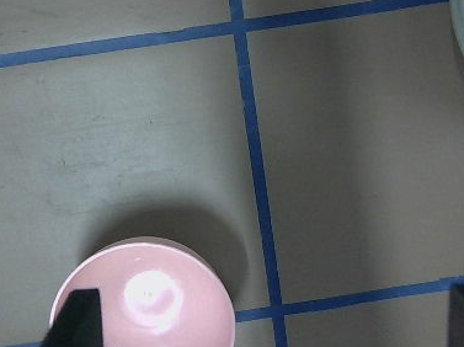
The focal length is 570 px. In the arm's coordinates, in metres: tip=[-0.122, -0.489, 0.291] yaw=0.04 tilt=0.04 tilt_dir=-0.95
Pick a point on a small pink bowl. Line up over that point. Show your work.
Small pink bowl: at (169, 321)
Going straight down, the gripper lands at: (234, 117)
Gap right in the picture ≈ -0.055 m
Gap up in the picture ≈ -0.166 m
Picture right, in the arm's axes = (cos(yaw), sin(yaw)) = (cos(0.04), sin(0.04)) = (0.999, 0.040)
Picture up, in the arm's axes = (-sin(yaw), cos(yaw)) = (-0.040, 0.999)
Move = gap right * picture right + gap up * picture up = -0.055 * (0.999, 0.040) + (-0.166) * (-0.040, 0.999) = (-0.048, -0.168) m
Goal = tip + move = (-0.122, -0.489) + (-0.048, -0.168) = (-0.170, -0.657) m
Length of the move = sqrt((-0.048)^2 + (-0.168)^2) = 0.175 m
Lined up before moving (within 0.02 m)? 0.175 >= 0.02, so no
